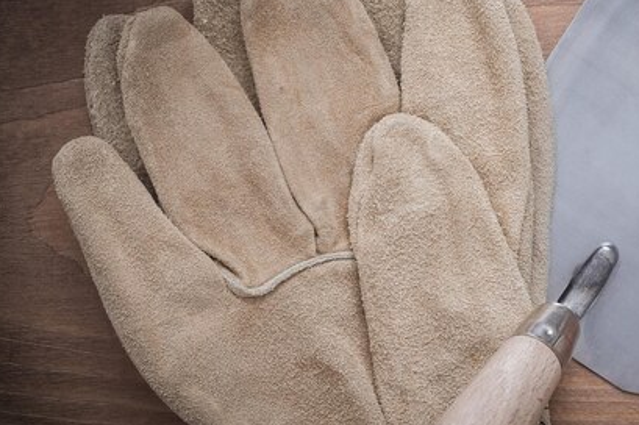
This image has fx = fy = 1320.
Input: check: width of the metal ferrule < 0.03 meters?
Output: Yes.
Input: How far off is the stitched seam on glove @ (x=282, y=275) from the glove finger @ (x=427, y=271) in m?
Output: 0.046
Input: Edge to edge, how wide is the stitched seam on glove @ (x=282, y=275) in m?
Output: 0.003
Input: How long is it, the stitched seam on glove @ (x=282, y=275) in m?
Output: 0.040
